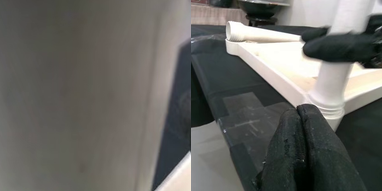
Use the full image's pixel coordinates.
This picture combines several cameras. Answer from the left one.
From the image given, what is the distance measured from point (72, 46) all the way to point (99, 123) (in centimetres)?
1.8

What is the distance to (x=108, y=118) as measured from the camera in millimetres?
56

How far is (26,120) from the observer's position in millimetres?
52

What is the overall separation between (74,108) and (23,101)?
1.0 cm

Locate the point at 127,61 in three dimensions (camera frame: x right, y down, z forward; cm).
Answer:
(0.7, -0.7, 5.3)

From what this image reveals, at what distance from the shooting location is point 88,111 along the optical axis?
0.052m

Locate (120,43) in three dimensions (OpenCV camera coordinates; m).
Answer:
(0.005, -0.010, 0.050)

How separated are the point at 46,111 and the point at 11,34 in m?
0.016

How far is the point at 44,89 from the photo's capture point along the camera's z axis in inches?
1.94

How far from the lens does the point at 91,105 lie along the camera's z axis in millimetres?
52

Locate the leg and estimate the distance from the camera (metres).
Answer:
(43,75), 0.048 metres

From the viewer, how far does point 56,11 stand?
1.69 inches

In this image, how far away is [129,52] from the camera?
53 millimetres

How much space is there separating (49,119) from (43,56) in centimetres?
1.3

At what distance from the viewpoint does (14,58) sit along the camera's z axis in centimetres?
4.6
